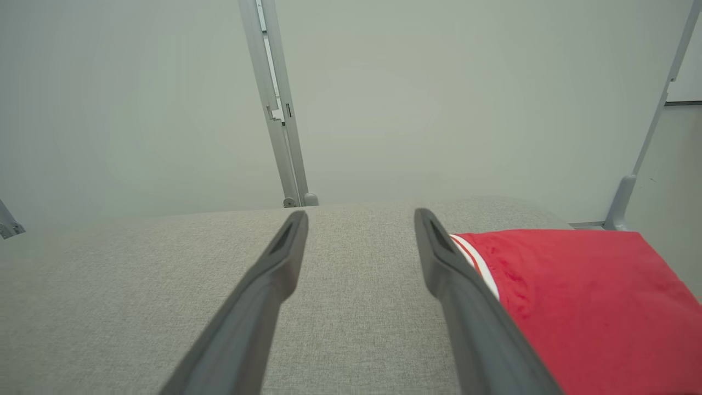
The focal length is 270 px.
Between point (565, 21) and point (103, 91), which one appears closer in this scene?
point (565, 21)

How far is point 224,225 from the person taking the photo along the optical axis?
444 millimetres

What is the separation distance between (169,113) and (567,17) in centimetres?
100.4

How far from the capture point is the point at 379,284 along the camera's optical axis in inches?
11.48

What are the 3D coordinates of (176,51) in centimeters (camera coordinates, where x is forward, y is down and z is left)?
(63.9, -34.9, 41.9)

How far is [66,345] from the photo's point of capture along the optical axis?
0.253 m

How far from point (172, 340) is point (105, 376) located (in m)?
0.058

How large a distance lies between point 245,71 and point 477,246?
65.7 centimetres

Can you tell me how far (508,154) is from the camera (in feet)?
2.435

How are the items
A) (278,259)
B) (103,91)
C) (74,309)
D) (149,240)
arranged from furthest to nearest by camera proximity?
1. (103,91)
2. (149,240)
3. (74,309)
4. (278,259)

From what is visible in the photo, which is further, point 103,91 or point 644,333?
point 103,91

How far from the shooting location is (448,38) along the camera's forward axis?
0.619m

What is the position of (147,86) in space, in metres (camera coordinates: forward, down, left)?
(0.677, -0.280, 0.521)

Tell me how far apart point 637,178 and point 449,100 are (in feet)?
1.988

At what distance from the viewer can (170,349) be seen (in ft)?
0.801

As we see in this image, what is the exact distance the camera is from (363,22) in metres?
0.612

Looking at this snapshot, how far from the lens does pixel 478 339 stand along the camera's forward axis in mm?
61

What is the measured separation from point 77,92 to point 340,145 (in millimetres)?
717

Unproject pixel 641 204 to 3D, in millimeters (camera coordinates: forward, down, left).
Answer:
(775, 26, -883)

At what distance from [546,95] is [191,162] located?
38.27 inches

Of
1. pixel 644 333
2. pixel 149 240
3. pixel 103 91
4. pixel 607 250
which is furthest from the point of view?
pixel 103 91

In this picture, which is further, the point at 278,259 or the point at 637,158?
the point at 637,158

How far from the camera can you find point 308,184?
2.649 feet
